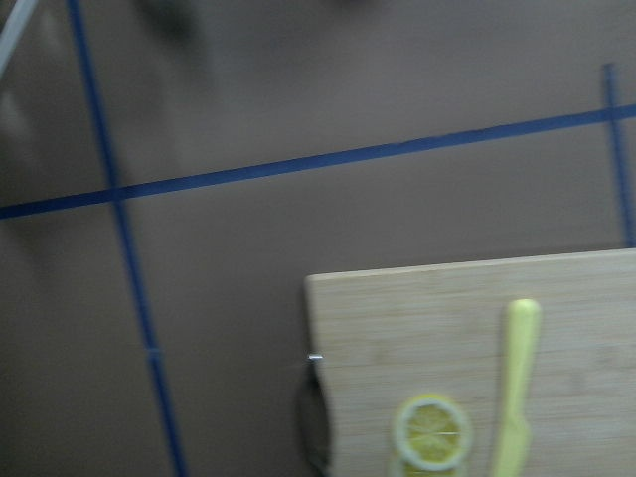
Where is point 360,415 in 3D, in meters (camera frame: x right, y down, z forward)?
(0.034, 0.143, 0.378)

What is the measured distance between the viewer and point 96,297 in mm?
390

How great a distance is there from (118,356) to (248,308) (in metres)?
0.120

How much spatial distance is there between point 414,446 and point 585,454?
13.7 centimetres

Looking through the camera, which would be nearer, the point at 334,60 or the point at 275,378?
the point at 334,60

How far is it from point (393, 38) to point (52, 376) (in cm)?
40.0

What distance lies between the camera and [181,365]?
39.3 cm

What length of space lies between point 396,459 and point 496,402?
0.306 ft

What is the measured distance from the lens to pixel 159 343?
0.392 metres

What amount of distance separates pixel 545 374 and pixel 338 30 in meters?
0.316

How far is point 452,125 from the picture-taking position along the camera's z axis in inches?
14.42

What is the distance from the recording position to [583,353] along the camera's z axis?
361mm

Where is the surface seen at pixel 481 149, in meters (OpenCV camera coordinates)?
(0.129, -0.073, 0.367)

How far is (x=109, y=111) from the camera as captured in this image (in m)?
0.374

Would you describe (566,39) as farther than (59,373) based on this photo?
No

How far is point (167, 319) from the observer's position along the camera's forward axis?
39.0 centimetres

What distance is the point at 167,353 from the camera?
0.393 meters

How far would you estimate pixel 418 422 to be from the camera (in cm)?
37.2

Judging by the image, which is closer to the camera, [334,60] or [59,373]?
[334,60]

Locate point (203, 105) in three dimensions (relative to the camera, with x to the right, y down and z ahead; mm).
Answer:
(-93, -109, 372)

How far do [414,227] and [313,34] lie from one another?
17.2 centimetres
